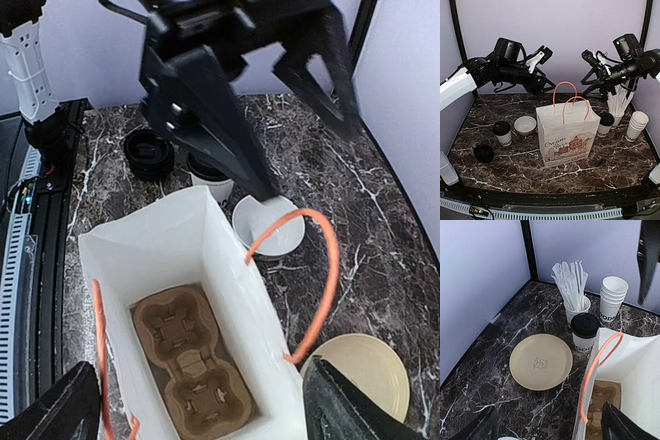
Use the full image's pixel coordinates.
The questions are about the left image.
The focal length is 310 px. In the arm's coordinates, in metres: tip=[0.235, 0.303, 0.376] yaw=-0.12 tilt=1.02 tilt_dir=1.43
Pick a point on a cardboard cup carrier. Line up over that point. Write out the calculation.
Cardboard cup carrier: pixel (183, 358)
Going straight down, the gripper lands at: (192, 397)
Offset right in the image ≈ -0.013 m
Offset up in the image ≈ 0.055 m
Image right, in the arm's axes = (cos(yaw), sin(yaw)) = (cos(-0.12), sin(-0.12)) = (0.993, -0.120)
Image up, in the arm's axes = (-sin(yaw), cos(yaw)) = (0.120, 0.993)
Move = offset right × image right + offset up × image up = -0.013 × (0.993, -0.120) + 0.055 × (0.120, 0.993) = (-0.006, 0.056) m
Target = tip + move = (0.235, 0.303) + (-0.006, 0.056) = (0.229, 0.359) m
Distance to move = √((-0.006)² + 0.056²) = 0.056 m
Already lined up (within 0.02 m)? 0.056 ≥ 0.02, so no
